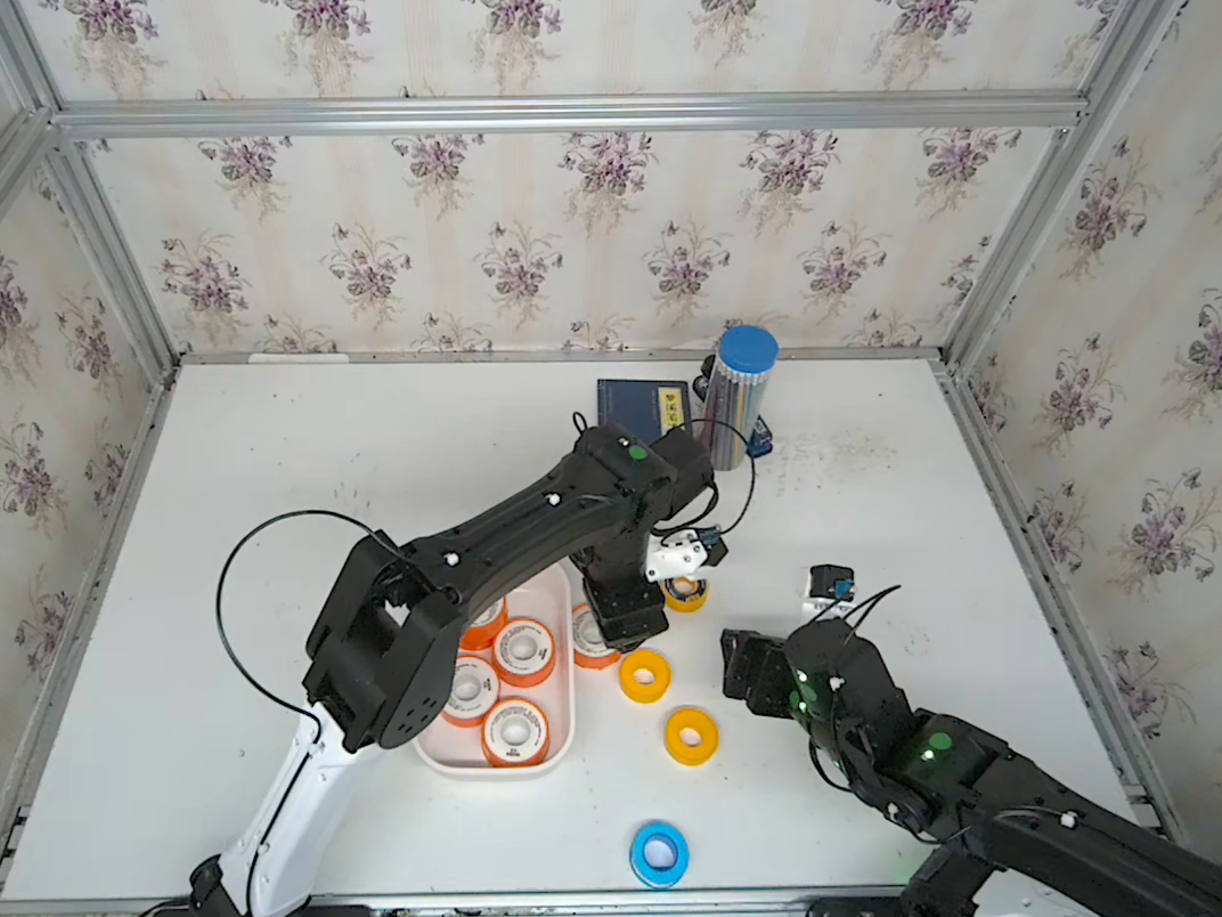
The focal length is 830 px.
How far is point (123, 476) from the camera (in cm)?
115.7
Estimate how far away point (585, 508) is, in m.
0.62
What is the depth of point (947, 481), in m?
1.11
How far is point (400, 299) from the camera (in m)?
1.20
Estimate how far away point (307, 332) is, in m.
1.24
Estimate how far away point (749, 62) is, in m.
0.96
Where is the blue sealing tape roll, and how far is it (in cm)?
(659, 854), 80.2 cm
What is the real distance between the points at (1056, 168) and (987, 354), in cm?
29.3
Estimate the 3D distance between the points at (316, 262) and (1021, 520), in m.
1.02
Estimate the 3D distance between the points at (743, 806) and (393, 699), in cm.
46.7
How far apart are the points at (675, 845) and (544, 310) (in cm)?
72.7
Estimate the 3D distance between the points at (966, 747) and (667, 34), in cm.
77.2
